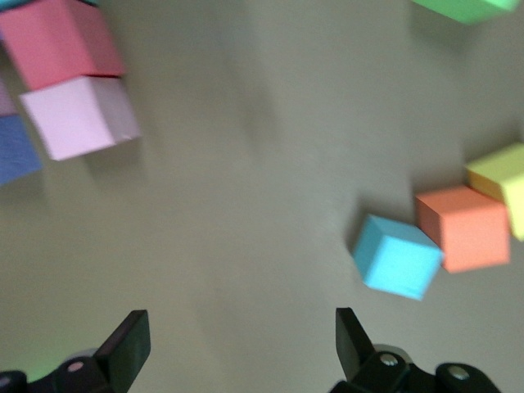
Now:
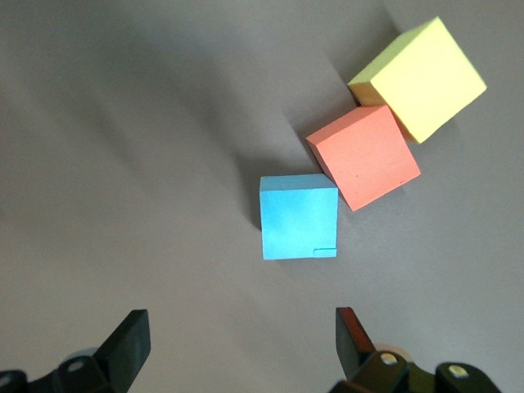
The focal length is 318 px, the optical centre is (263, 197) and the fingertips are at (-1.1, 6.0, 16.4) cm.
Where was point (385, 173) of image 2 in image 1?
[484, 254]
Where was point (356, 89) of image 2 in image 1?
[475, 177]
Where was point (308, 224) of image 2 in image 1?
[409, 270]
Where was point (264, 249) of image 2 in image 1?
[367, 276]
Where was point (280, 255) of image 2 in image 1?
[379, 285]
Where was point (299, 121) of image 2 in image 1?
[416, 181]
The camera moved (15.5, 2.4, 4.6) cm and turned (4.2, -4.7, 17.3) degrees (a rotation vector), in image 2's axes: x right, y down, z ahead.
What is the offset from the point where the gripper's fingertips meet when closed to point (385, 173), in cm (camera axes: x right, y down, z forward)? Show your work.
Same point in image 1: (484, 254)
Lens distortion: small
Without the rotation = (484, 254) rotated by (-4.2, 4.7, -17.3) degrees = (538, 205)
Parallax in x = 538 - 385 = 153 px
Pixels from centre = 538 - 263 = 275 px
Depth = (focal length * move right - pixels from centre * move ahead) / parallax = (318 * 15.5 - 275 * 4.6) / 153 = (4929 - 1265) / 153 = 3664 / 153 = 23.9 cm
Right of the camera = (x - centre x) * depth / focal length = (385 - 263) * 23.9 / 318 = 9.2 cm
Down from the camera = (y - centre y) * depth / focal length = (173 - 197) * 23.9 / 318 = -1.8 cm
From the fingertips = (right, down, depth) - fingertips = (9.2, -1.8, 23.9) - (-1.1, 6.0, 16.4) = (10.3, -7.8, 7.5) cm
Would closing now pinch that exact spot? no
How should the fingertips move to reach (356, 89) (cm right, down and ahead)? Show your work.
Same point in image 1: (475, 177)
Lens distortion: small
Without the rotation = (475, 177) rotated by (-4.2, 4.7, -17.3) degrees = (499, 130)
Parallax in x = 499 - 356 = 143 px
Pixels from centre = 499 - 263 = 236 px
Depth = (focal length * move right - pixels from centre * move ahead) / parallax = (318 * 15.5 - 236 * 4.6) / 143 = (4929 - 1085.6) / 143 = 3843.4 / 143 = 26.9 cm
Right of the camera = (x - centre x) * depth / focal length = (356 - 263) * 26.9 / 318 = 7.9 cm
Down from the camera = (y - centre y) * depth / focal length = (89 - 197) * 26.9 / 318 = -9.1 cm
From the fingertips = (right, down, depth) - fingertips = (7.9, -9.1, 26.9) - (-1.1, 6.0, 16.4) = (9.0, -15.1, 10.5) cm
Would closing now pinch that exact spot? no
